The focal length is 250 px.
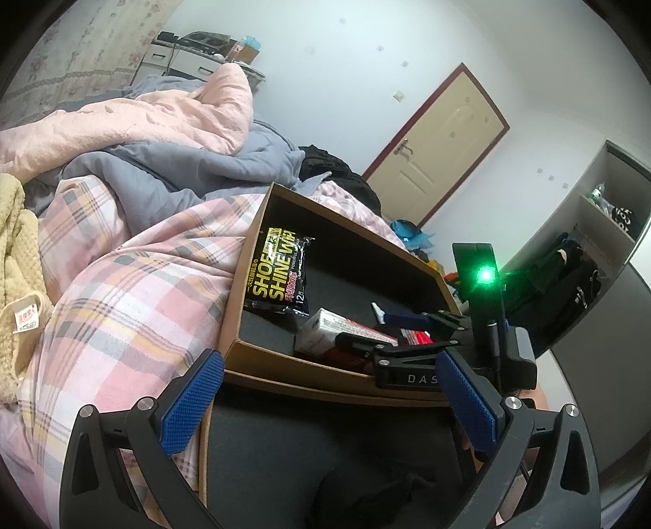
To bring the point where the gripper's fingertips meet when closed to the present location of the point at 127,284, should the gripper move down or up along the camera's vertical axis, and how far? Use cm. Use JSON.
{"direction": "up", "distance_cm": 2.8}

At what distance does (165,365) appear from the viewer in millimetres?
131

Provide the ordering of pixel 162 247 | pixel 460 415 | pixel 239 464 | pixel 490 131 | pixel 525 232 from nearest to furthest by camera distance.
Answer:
pixel 460 415, pixel 239 464, pixel 162 247, pixel 525 232, pixel 490 131

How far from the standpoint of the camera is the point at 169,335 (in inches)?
5.87

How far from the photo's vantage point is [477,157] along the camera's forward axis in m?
2.174

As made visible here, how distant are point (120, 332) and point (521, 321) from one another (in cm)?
166.8

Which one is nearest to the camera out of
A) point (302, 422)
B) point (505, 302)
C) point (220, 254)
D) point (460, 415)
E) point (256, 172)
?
point (460, 415)

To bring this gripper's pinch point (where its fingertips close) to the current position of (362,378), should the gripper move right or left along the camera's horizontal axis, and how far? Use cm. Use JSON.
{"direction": "right", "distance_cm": 2.8}

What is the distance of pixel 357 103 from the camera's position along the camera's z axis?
1770 mm

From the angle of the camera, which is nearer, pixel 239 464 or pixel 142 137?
pixel 239 464

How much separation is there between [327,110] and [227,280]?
207.6cm

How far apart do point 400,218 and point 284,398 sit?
2.668 metres

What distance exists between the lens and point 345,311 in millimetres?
343

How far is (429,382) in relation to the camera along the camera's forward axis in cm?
18.0

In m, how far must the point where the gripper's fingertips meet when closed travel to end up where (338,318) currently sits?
0.114

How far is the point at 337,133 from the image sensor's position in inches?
76.43

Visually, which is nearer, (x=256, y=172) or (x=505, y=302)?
(x=256, y=172)

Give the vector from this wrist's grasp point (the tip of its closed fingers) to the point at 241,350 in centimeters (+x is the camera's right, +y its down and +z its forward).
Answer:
(-5.5, 1.3, 1.9)

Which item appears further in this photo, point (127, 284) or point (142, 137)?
point (142, 137)

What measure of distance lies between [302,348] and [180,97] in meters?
0.600

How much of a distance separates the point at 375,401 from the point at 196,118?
55.1 cm

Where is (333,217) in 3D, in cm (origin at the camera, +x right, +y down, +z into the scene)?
(0.8, -8.0, 34.2)

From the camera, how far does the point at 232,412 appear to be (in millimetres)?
159

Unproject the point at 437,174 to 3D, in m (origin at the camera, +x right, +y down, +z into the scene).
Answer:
(1.146, -1.061, 2.298)

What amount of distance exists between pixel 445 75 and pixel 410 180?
3.900ft

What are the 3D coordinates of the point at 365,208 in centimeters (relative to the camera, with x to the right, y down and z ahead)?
(14.3, -25.1, 91.2)

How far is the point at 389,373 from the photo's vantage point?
0.189 metres
